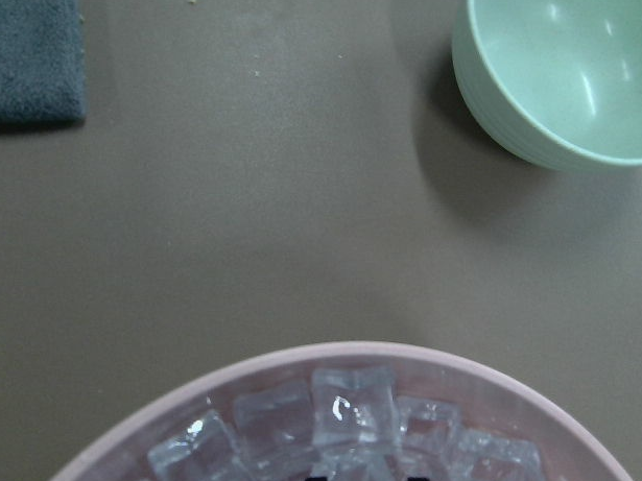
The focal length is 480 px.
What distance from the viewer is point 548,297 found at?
0.251 meters

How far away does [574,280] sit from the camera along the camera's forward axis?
257mm

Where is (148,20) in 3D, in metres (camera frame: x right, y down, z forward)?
(-0.085, -0.109, 0.240)

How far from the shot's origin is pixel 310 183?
0.782 feet

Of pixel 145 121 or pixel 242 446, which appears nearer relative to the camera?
pixel 242 446

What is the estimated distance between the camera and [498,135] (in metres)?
0.230

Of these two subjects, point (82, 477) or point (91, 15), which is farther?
point (91, 15)

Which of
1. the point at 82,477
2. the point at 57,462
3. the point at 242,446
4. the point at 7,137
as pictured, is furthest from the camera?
the point at 7,137

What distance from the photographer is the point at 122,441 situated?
135 millimetres

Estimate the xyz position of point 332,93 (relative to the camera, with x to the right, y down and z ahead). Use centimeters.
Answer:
(0.6, -7.7, 25.1)

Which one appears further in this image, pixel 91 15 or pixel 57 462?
pixel 91 15

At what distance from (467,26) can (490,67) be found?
2.3cm

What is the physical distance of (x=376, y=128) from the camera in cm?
25.2

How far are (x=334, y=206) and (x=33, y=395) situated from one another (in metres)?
0.153

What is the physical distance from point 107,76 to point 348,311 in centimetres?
15.9

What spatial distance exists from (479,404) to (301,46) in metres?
0.192

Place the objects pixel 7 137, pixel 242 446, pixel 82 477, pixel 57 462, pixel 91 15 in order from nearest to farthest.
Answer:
pixel 82 477
pixel 242 446
pixel 57 462
pixel 7 137
pixel 91 15

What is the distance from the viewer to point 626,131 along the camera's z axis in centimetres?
25.0

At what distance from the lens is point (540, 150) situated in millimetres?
216

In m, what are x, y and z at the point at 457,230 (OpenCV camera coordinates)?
(0.071, -0.005, 0.249)

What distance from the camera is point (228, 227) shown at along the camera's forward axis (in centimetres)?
22.6

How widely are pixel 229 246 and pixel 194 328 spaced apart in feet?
0.130

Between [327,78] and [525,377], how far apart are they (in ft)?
0.598
